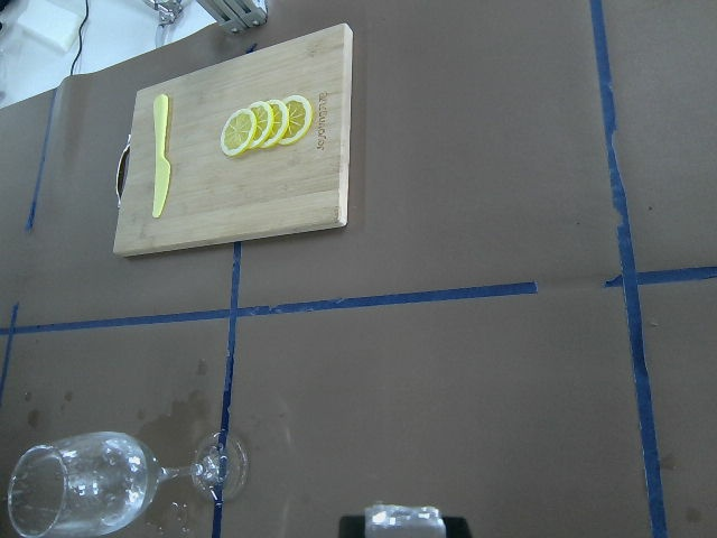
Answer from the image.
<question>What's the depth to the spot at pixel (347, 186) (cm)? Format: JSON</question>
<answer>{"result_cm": 54.8}</answer>
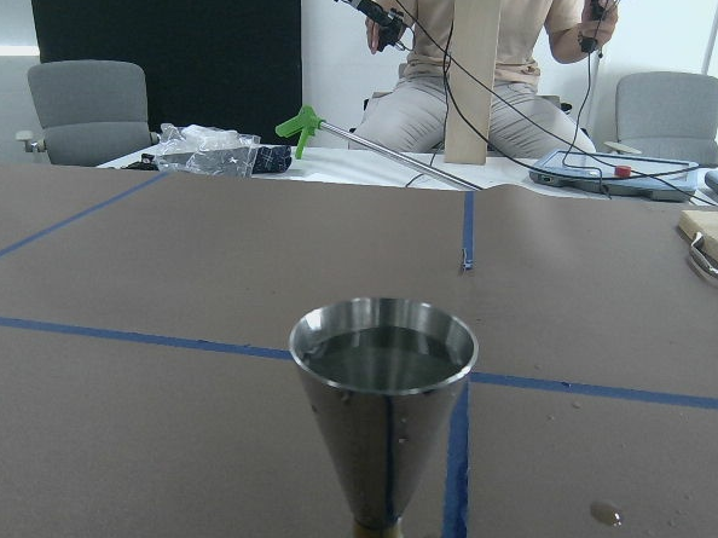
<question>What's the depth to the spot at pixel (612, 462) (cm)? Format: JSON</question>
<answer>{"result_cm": 26.7}</answer>
